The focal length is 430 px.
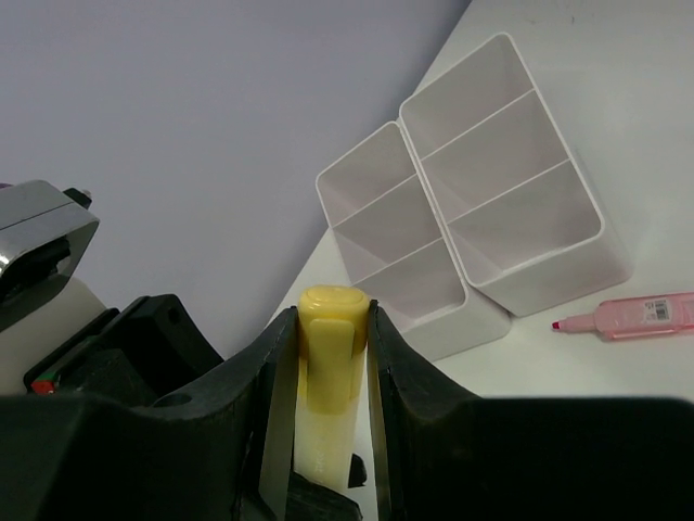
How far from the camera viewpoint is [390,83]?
0.583 metres

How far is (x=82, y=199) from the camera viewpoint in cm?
15.3

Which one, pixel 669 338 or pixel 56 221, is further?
pixel 669 338

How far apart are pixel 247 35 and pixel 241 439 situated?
0.505 meters

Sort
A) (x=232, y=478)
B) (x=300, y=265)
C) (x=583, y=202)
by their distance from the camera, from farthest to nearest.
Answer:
(x=300, y=265) → (x=583, y=202) → (x=232, y=478)

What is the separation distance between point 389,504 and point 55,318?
15.9 cm

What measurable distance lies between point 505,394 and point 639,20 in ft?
1.143

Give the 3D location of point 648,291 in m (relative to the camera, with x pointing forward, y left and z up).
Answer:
(0.285, -0.202, -0.019)

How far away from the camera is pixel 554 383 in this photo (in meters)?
0.303

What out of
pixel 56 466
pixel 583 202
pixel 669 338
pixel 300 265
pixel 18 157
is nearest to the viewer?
pixel 56 466

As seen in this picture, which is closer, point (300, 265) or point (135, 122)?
point (135, 122)

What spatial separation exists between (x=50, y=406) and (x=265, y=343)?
0.076 m

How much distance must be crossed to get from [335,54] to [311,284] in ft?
0.952

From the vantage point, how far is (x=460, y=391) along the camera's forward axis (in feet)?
0.263

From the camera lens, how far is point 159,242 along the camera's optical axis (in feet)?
1.664

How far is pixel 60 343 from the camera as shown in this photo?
0.169m

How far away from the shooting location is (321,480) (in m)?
0.170

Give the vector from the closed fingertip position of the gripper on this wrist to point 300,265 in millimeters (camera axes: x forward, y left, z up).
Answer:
(466, 64, 17)

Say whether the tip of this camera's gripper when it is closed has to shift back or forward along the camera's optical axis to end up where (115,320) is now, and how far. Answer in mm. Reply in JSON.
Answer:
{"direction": "forward", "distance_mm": 29}

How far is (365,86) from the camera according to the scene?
56.6 cm

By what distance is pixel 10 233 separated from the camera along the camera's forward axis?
0.123 meters

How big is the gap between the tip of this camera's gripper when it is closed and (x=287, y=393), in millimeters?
43

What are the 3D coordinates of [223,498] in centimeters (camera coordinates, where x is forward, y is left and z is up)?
(6.3, 1.9, -3.5)

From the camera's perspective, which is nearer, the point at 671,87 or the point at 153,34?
the point at 671,87

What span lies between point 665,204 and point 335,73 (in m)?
0.394

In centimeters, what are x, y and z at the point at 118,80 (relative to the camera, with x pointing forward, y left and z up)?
(43.0, 23.4, 18.5)

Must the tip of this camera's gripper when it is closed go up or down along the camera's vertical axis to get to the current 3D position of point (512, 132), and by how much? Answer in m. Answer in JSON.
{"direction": "up", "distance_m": 0.113}
